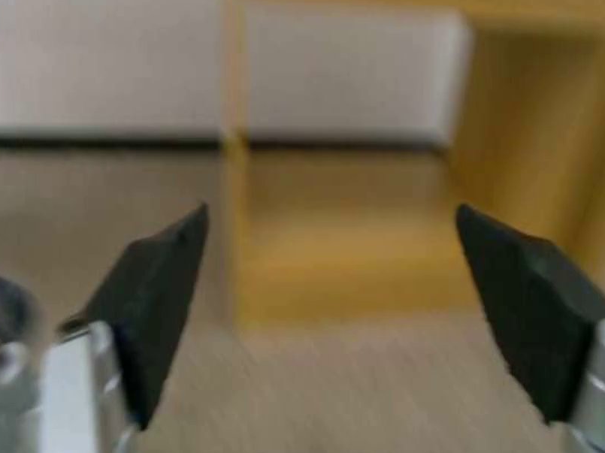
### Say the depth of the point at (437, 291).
~63.9cm

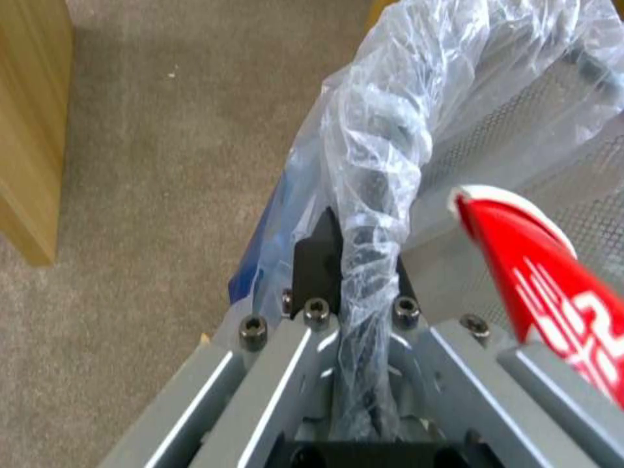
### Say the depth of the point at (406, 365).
~9.8cm

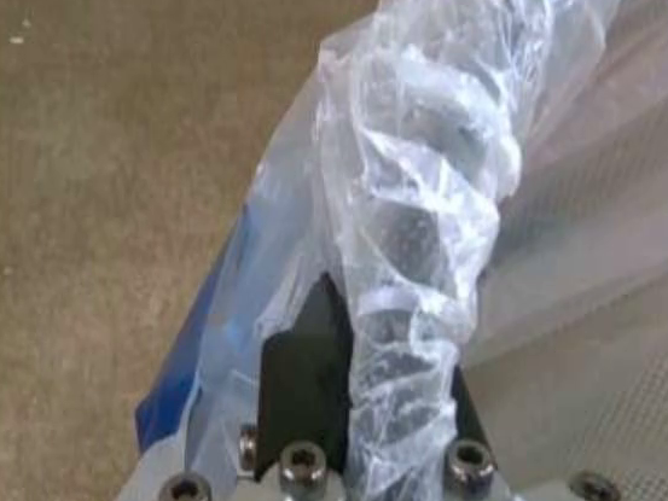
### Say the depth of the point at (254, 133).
~63.8cm

